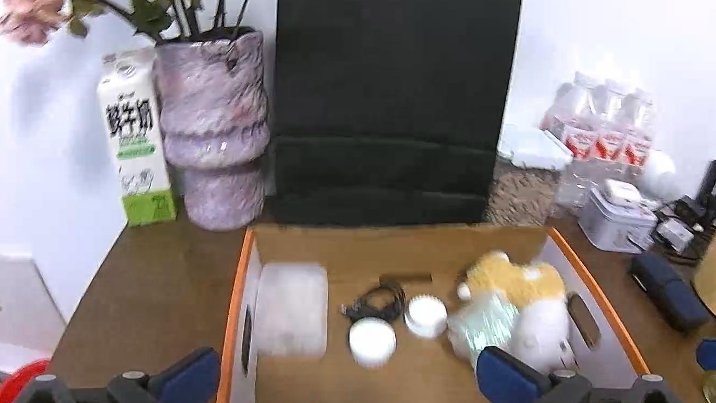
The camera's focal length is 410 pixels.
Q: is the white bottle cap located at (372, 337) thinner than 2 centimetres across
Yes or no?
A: No
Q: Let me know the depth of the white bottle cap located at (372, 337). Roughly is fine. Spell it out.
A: Thirty-five centimetres
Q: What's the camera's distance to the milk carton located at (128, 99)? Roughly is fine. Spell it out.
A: Forty-one centimetres
